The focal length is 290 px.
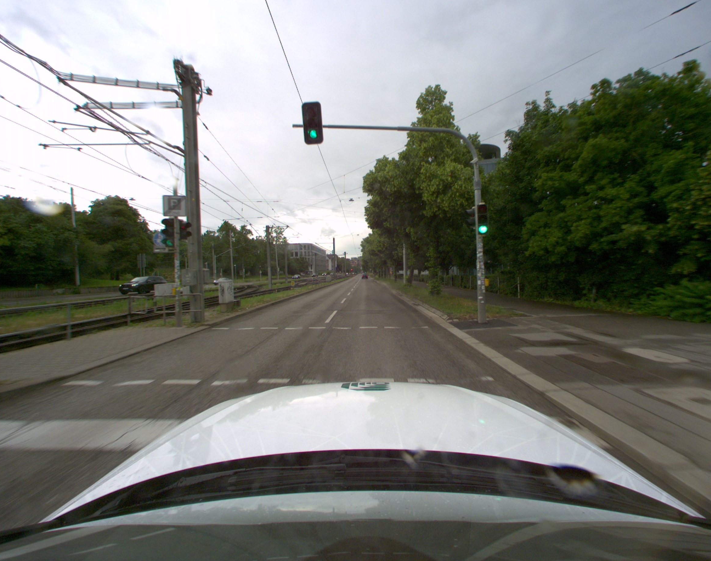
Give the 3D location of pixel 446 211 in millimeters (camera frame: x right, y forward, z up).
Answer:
(3967, 12536, 2944)

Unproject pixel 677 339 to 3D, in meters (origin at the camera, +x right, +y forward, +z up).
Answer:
(6.12, 5.49, -1.09)

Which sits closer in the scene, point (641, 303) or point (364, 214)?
point (641, 303)

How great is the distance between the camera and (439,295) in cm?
1614

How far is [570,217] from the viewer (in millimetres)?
9613

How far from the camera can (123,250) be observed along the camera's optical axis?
43331mm

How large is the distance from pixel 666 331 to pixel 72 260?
44.1 meters

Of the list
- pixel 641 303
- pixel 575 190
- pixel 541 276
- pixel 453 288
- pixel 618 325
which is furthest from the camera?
pixel 453 288

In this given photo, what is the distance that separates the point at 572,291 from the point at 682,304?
5.69m

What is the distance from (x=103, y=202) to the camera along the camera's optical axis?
167 ft

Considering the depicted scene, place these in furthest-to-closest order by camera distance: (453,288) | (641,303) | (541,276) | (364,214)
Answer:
(453,288)
(364,214)
(541,276)
(641,303)

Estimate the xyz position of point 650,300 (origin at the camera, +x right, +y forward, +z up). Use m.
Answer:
(9.00, 8.82, -0.59)

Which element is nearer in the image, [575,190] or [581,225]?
[581,225]

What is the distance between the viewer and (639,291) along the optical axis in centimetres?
886

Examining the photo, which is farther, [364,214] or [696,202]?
[364,214]

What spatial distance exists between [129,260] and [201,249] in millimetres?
45024

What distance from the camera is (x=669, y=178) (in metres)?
7.94

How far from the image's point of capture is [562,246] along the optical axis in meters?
9.87

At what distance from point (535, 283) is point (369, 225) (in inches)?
363

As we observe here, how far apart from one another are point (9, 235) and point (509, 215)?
122 ft

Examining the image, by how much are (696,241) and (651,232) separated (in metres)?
1.23

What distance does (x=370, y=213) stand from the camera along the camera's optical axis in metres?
17.1

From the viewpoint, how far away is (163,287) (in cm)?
2234
